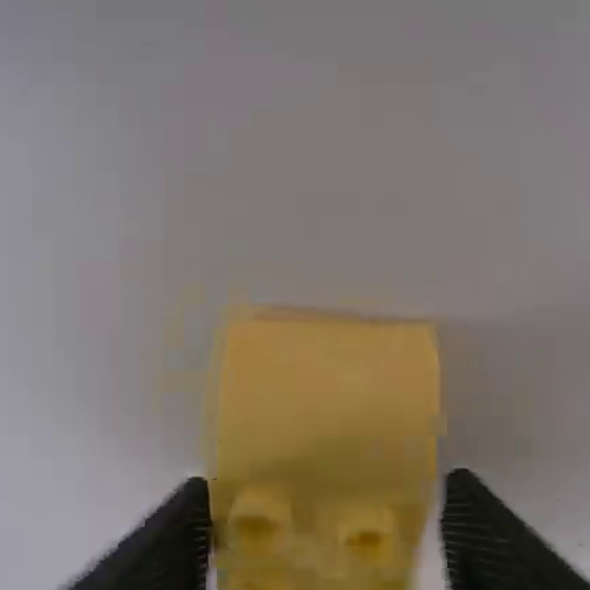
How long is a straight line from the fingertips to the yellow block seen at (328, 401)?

Distance is 28 millimeters.

